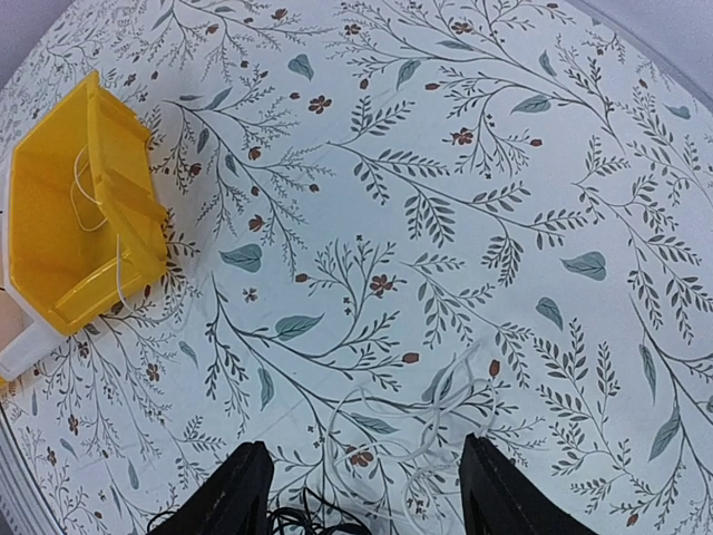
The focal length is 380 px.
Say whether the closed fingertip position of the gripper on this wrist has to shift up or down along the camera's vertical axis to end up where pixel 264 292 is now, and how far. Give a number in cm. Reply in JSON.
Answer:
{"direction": "up", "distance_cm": 3.4}

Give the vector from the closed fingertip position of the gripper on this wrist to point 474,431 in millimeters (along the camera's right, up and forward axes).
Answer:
(67, -46, 109)

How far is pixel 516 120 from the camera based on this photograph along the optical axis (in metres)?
0.234

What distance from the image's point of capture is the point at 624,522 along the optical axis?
167 millimetres

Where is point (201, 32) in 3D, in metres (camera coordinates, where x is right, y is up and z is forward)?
(-0.160, 0.236, 0.315)

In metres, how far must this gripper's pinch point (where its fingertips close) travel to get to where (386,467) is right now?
0.135

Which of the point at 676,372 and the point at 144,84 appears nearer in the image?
the point at 676,372

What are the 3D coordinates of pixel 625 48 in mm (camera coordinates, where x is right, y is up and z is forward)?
(225, 182, 229)

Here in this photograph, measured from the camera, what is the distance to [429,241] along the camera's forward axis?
230mm

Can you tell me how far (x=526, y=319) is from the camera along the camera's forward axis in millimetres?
210

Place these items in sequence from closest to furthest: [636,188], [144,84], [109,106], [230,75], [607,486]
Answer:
[607,486] → [636,188] → [109,106] → [230,75] → [144,84]

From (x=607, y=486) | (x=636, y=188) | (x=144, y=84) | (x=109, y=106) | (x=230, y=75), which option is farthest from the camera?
(x=144, y=84)

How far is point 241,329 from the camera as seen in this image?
0.242 m

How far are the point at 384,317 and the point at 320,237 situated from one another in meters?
0.066

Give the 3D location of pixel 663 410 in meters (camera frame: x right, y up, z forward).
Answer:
(0.198, -0.094, 0.178)

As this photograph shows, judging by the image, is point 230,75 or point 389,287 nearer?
point 389,287

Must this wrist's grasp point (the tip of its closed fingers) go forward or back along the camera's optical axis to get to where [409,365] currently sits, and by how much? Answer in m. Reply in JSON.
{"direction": "forward", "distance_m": 0.125}

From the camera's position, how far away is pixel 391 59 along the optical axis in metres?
0.263

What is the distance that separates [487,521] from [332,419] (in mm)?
154

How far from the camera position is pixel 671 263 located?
0.640ft

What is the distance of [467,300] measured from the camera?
21.9cm

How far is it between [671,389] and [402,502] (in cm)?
18.9

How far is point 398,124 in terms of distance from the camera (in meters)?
0.250

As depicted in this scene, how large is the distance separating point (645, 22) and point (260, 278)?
0.393 meters

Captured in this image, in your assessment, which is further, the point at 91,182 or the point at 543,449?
the point at 91,182

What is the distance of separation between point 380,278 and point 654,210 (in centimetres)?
19.7

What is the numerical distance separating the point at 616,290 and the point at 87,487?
1.483 ft
